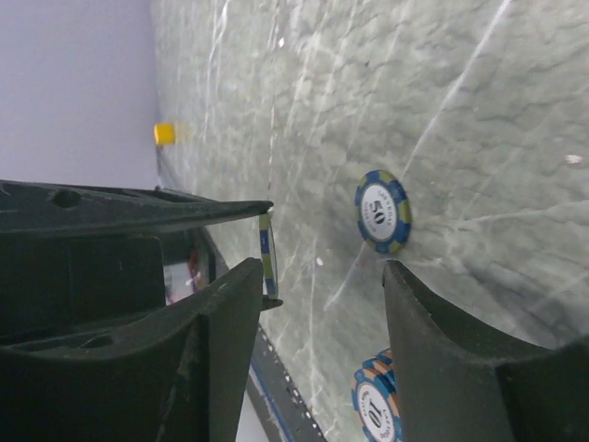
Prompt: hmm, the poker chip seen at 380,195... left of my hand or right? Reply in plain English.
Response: right

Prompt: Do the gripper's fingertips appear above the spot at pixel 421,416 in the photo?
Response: Yes.

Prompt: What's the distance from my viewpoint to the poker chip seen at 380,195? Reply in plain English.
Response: Close to 189 millimetres.

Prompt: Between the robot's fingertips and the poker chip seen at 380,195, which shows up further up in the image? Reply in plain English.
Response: The poker chip seen at 380,195 is further up in the image.

